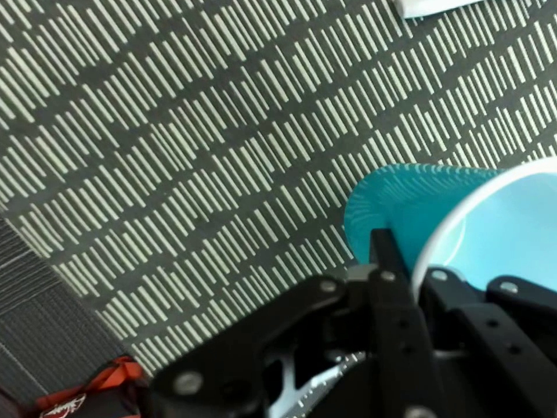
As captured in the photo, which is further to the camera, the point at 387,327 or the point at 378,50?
the point at 378,50

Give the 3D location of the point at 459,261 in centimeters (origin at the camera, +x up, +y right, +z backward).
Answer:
(-2.9, 9.9, -22.6)

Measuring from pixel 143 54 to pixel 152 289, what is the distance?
131mm

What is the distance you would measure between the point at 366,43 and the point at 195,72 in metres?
0.094

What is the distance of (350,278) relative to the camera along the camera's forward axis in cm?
13.6

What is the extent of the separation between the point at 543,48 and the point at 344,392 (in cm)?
25.4

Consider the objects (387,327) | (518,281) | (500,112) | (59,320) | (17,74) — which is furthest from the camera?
(59,320)

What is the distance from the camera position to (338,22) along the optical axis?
0.229 metres

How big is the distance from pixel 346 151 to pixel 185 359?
17.8 centimetres

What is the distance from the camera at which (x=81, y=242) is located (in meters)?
0.247

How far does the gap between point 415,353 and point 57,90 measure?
21.6 centimetres

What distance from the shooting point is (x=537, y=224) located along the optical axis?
0.183 m

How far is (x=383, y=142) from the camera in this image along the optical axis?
0.249 metres

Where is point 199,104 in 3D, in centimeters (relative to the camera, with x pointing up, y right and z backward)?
(5.6, -4.2, -23.3)

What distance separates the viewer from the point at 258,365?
0.305 feet

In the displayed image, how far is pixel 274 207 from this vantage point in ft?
0.826

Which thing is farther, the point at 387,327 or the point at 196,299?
the point at 196,299

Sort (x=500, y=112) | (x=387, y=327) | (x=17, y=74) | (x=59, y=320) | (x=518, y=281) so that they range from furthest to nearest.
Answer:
(x=59, y=320) > (x=500, y=112) > (x=17, y=74) > (x=518, y=281) > (x=387, y=327)

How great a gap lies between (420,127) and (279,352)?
0.190 m

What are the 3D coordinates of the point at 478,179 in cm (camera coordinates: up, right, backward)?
(0.9, 6.3, -12.9)

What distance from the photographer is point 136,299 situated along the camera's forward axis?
25.9 centimetres

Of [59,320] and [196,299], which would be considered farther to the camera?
[59,320]

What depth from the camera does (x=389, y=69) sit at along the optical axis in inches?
9.37
